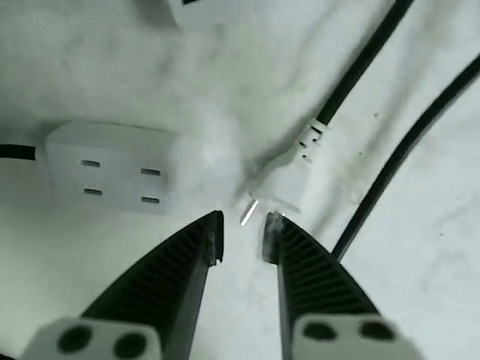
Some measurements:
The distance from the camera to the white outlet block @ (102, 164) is 128 mm.
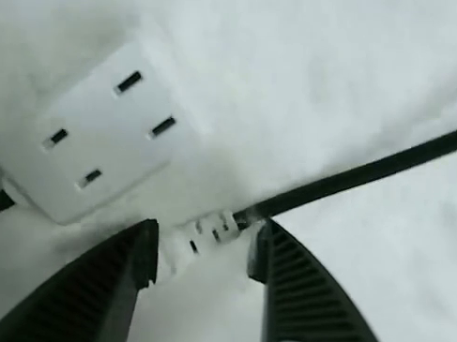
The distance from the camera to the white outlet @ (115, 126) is 108 mm.
